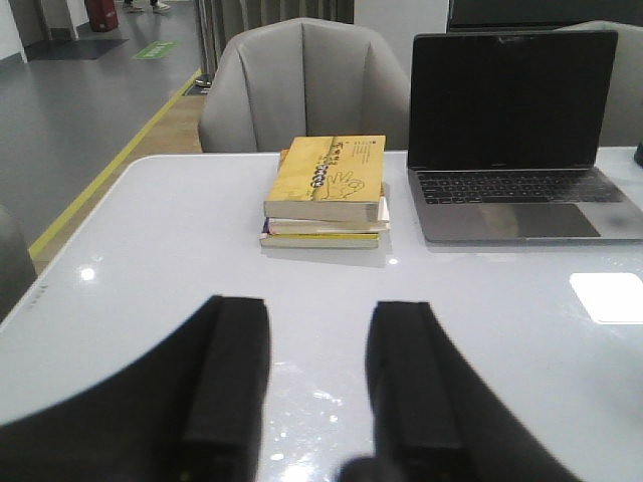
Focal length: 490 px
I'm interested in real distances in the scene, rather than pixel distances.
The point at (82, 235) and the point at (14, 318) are 161 mm apart.
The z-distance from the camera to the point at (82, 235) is 672 mm.
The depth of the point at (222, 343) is 96 mm.
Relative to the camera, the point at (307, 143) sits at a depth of 770 mm.
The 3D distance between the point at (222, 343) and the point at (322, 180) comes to 566 mm.
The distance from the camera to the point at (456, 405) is 80 mm.
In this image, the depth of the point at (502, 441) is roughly 72 mm.
